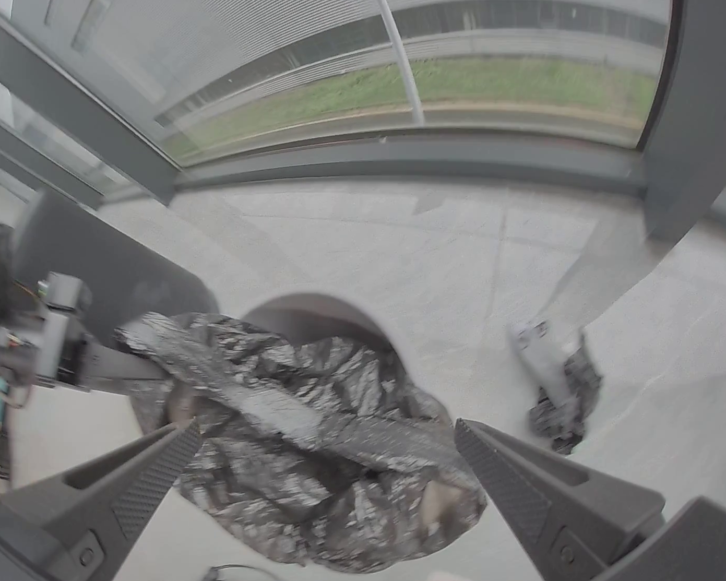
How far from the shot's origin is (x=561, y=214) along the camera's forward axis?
414 mm

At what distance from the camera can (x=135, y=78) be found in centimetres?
45.9

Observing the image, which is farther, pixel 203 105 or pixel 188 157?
pixel 188 157

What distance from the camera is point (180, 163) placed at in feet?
2.829

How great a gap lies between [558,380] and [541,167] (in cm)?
34.8

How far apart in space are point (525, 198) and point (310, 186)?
47.7 cm

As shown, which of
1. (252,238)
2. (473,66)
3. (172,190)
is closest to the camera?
(473,66)

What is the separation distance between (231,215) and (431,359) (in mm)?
664

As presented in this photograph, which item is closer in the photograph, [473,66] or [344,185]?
[473,66]

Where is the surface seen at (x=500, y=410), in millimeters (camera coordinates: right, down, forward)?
(200, 168, 353)

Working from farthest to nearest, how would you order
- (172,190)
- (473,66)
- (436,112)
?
1. (172,190)
2. (436,112)
3. (473,66)

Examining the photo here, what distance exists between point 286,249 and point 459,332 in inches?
15.66

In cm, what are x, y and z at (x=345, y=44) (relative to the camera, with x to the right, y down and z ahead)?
(-1.6, -42.6, 36.9)

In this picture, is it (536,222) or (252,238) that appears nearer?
(536,222)

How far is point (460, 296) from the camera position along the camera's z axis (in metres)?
0.432

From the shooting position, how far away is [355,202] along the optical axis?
57.2cm

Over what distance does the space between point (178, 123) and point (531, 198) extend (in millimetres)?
963

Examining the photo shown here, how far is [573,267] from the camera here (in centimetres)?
38.4

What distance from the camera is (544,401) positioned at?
324 millimetres

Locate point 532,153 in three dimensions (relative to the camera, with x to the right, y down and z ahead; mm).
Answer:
(308, -238, 418)

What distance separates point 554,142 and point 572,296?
27.2 centimetres

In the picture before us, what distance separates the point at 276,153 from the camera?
0.681m

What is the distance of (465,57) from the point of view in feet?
1.127
